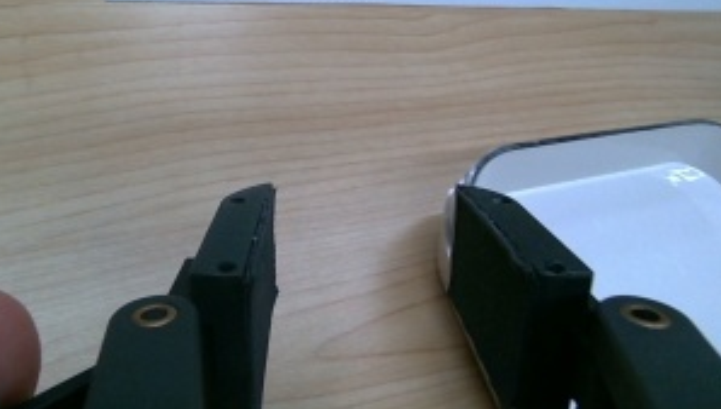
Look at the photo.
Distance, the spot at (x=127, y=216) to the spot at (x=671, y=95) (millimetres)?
About 266 millimetres.
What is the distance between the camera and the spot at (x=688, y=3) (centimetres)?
About 34.1 centimetres.
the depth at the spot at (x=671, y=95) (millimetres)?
About 277 millimetres.
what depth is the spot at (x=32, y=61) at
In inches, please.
About 6.0 inches.
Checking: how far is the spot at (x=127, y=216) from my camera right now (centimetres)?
About 14.1 centimetres.
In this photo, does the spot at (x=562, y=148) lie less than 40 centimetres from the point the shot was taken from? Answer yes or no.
Yes.
